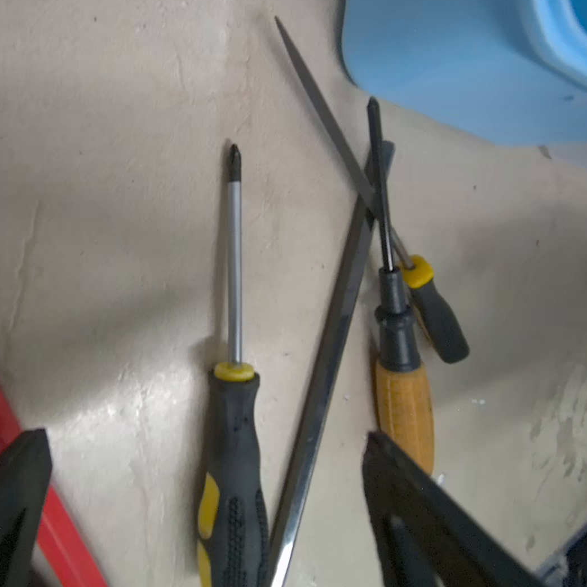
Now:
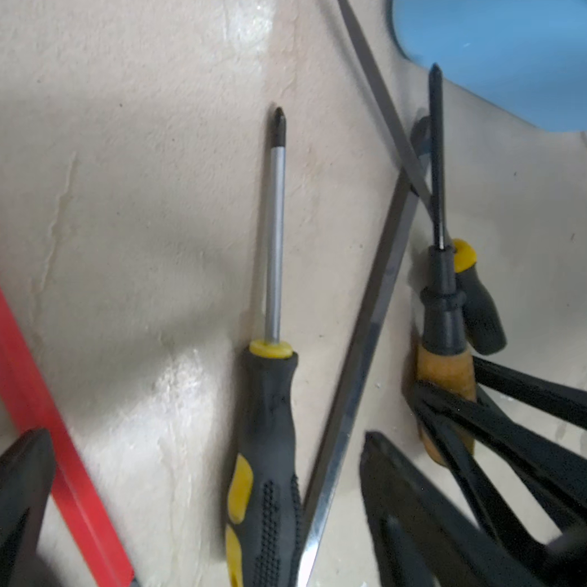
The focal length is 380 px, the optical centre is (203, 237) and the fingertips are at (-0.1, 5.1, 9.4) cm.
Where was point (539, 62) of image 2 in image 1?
[478, 92]
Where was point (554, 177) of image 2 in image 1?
[514, 188]
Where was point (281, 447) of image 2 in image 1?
[245, 465]
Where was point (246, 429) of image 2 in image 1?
[212, 449]
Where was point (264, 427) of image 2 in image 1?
[228, 447]
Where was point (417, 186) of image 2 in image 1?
[372, 209]
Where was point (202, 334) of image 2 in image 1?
[168, 360]
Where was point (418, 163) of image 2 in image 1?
[371, 189]
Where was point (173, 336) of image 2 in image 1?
[140, 364]
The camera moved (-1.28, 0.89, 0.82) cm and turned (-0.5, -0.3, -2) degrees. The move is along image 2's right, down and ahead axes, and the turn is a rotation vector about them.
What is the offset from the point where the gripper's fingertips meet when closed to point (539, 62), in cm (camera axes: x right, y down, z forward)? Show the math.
Match in image 1: (478, 92)
Lens distortion: small
Corrected for the turn = (478, 92) rotated by (0.5, 0.3, 2) degrees = (487, 97)
Parallax in x = 487 - 539 = -52 px
Pixels from centre = 487 - 203 = 284 px
Depth = (focal length × move right - pixels from centre × move ahead) / parallax = (380 × (-1.28) - 284 × 0.82) / (-52) = (-486.4 - 232.88) / (-52) = -719.28 / (-52) = 13.8 cm
Right of the camera ≈ 12.3 cm
Down from the camera ≈ -6.0 cm
Offset = (right, down, depth) - fingertips = (12.3, -6.0, 13.8) - (-0.1, 5.1, 9.4) = (12.4, -11.1, 4.4) cm
Between the fingers? no
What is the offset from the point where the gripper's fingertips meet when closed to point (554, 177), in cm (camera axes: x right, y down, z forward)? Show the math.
Match in image 1: (514, 188)
Lens distortion: small
Corrected for the turn = (514, 188) rotated by (0.5, 0.3, 2) degrees = (519, 195)
Parallax in x = 519 - 554 = -35 px
Pixels from centre = 519 - 203 = 316 px
Depth = (focal length × move right - pixels from centre × move ahead) / parallax = (380 × (-1.28) - 316 × 0.82) / (-35) = (-486.4 - 259.12) / (-35) = -745.52 / (-35) = 21.3 cm
Right of the camera ≈ 19.8 cm
Down from the camera ≈ -3.1 cm
Offset = (right, down, depth) - fingertips = (19.8, -3.1, 21.3) - (-0.1, 5.1, 9.4) = (19.9, -8.2, 11.9) cm
Between the fingers? no
